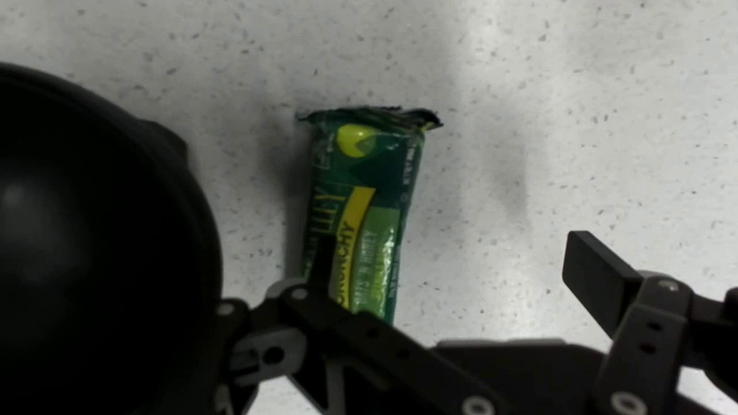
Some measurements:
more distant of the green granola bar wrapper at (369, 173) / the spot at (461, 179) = spot at (461, 179)
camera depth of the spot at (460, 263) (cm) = 19
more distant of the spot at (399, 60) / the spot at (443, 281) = spot at (443, 281)
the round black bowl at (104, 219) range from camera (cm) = 17
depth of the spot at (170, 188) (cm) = 12
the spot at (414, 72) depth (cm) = 17
